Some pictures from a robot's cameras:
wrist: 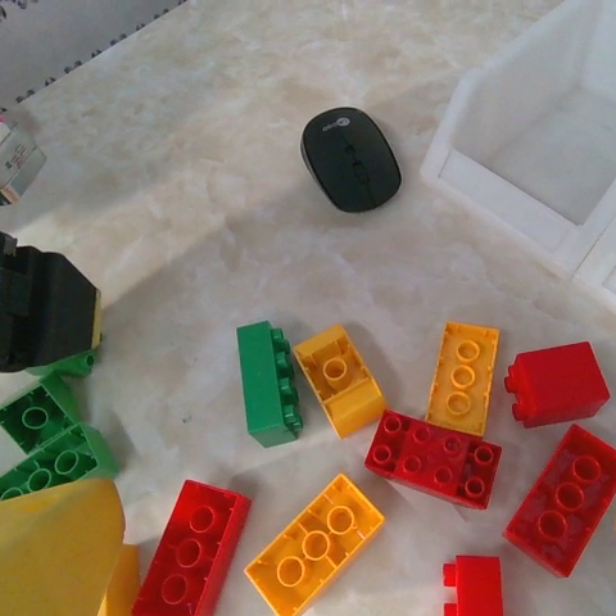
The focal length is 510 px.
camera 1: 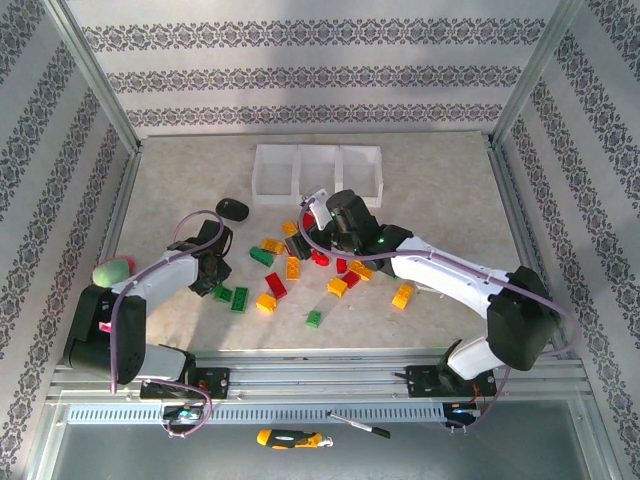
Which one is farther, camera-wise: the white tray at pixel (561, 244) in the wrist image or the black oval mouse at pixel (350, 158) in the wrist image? The black oval mouse.
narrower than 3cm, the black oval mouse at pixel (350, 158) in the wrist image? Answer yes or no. No.
